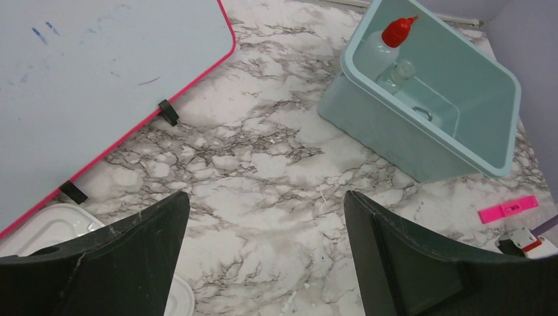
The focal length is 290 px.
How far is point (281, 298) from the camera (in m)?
0.39
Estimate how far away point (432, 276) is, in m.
0.07
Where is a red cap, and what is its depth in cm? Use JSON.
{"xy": [396, 32], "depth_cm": 42.7}
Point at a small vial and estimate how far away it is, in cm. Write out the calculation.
Location: (398, 74)
Edges: (389, 67), (403, 82)
Size in pixels = √((403 - 389)² + (82 - 67)²) = 21 px
True size ≈ 3.6 cm
Depth = focal length × true size / size in pixels = 290 × 3.6 / 21 = 49.7 cm
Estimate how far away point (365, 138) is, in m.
0.49
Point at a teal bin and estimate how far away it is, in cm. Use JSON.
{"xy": [462, 87], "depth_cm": 52.3}
